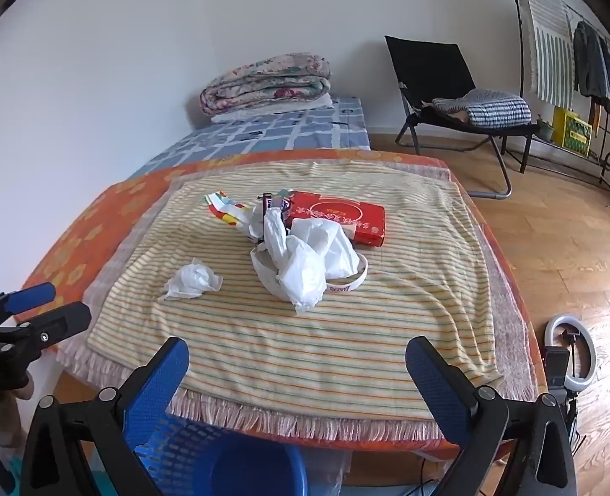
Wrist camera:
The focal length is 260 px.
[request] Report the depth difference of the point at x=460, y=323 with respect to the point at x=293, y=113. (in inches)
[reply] -38.6 inches
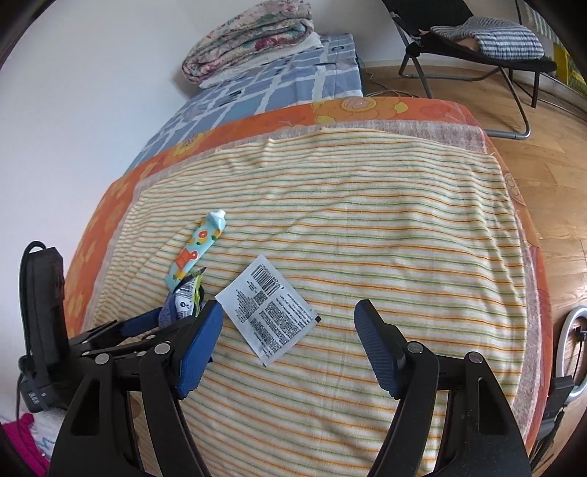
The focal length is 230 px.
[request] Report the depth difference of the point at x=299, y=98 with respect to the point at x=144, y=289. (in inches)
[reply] 7.2 inches
